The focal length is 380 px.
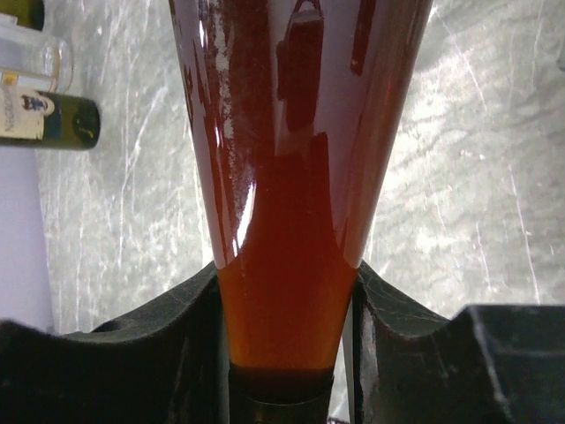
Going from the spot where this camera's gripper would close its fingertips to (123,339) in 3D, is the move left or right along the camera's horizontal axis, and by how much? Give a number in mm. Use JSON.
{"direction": "left", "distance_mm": 29}

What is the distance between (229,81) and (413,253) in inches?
7.40

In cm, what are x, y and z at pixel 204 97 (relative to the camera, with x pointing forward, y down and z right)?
(8.1, -2.4, -1.6)

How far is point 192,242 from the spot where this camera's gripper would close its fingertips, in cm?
26.9

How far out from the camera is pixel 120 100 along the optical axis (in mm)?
489

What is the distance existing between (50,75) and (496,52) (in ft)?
2.02

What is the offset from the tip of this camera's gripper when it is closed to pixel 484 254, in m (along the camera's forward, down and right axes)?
(0.054, 0.006, 0.106)

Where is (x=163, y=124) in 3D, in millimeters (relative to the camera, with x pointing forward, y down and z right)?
(422, -94, -128)

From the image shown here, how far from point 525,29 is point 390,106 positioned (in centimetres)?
16.0

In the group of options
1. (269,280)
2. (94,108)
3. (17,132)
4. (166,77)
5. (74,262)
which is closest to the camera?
(269,280)

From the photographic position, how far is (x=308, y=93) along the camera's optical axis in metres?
0.07

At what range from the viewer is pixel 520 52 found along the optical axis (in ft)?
0.61

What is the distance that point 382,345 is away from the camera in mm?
75

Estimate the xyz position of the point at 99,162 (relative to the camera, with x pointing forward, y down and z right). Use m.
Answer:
(0.545, -0.068, -0.252)

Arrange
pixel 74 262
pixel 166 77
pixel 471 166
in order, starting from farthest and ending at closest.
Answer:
1. pixel 74 262
2. pixel 166 77
3. pixel 471 166

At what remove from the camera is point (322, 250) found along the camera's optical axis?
0.09m

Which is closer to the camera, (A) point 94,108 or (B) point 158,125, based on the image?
(B) point 158,125

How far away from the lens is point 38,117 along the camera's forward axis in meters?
0.48

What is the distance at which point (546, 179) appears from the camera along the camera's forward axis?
181 mm

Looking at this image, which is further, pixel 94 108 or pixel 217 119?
pixel 94 108

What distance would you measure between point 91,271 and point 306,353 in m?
0.57

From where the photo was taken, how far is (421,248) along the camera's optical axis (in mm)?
228

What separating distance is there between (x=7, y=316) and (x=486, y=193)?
80.2 centimetres

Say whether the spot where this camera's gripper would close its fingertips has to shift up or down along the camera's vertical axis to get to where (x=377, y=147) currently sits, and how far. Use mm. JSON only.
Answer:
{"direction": "up", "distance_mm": 32}

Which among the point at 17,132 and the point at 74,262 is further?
the point at 74,262

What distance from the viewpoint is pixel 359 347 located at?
0.11 metres
